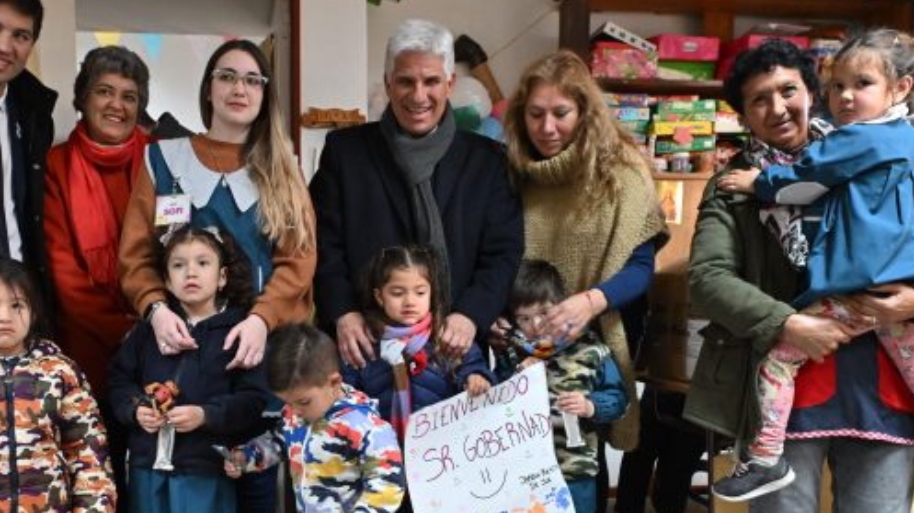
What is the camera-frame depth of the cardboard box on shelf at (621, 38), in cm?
422.3
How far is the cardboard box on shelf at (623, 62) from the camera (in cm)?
422.3
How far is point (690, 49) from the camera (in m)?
4.309
